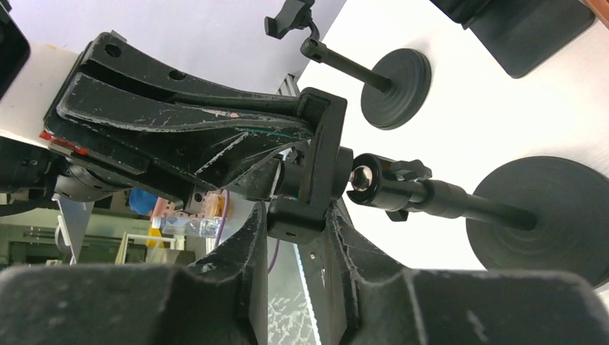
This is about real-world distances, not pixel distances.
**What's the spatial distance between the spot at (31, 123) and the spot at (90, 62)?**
Measured in 3D, the distance from the spot at (31, 123) to the spot at (90, 62) is 4.1 cm.

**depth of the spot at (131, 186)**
The distance from the camera to the spot at (131, 186) is 20.2 cm.

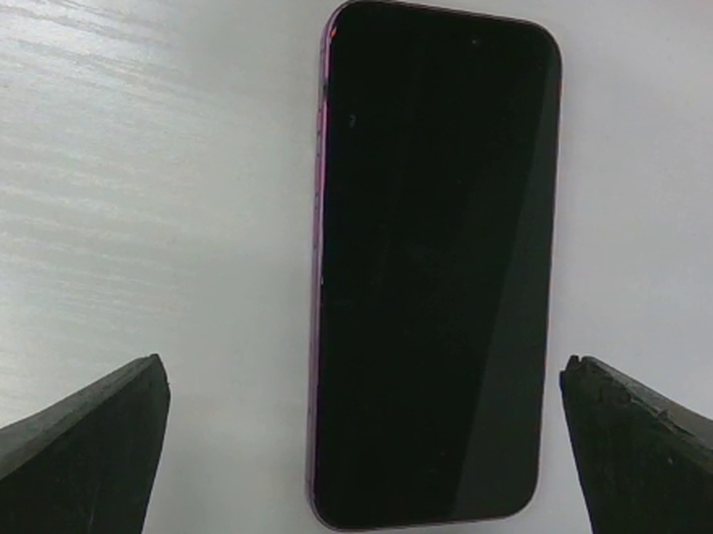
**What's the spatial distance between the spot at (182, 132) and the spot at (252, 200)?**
Measured in 3D, the distance from the spot at (182, 132) to the spot at (252, 200) is 2.5 cm.

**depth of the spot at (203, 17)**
The distance from the camera to the spot at (203, 17) is 18.7 cm.

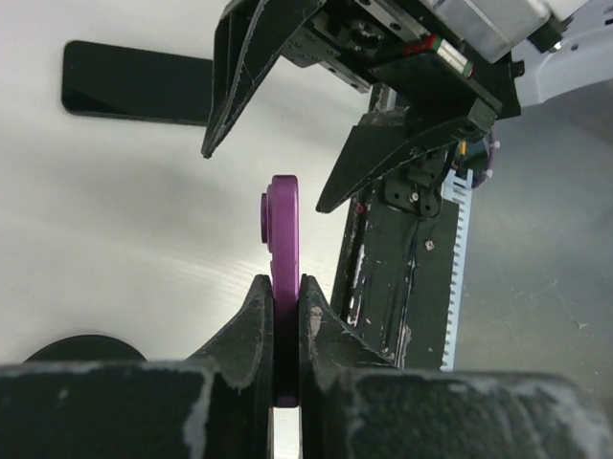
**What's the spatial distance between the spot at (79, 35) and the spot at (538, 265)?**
Measured in 3D, the distance from the spot at (79, 35) to the spot at (538, 265) is 55.7 cm.

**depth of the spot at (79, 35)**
The distance from the camera to the spot at (79, 35) is 37.3 cm.

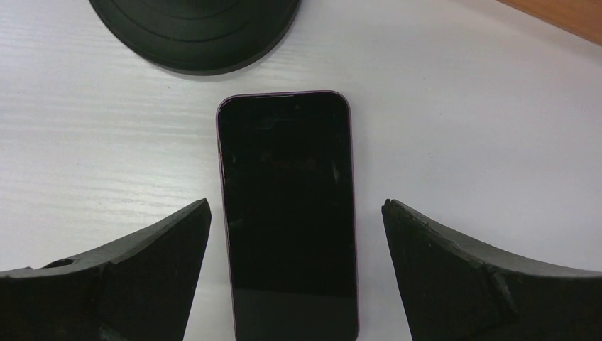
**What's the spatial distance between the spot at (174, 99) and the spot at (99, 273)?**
Measured in 3D, the distance from the spot at (174, 99) to the spot at (99, 273) is 11.9 cm.

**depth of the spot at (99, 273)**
The distance from the camera to the spot at (99, 273) is 6.7 cm.

